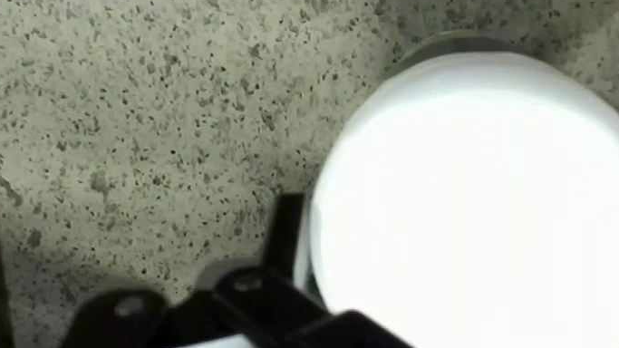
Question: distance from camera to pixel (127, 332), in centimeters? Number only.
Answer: 10.4

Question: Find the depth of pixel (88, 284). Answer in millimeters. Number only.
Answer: 422

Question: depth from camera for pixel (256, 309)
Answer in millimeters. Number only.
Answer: 110

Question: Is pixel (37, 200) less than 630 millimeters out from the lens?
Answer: Yes.

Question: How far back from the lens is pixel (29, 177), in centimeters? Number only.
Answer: 41.2

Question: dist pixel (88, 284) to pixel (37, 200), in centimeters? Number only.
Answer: 5.9

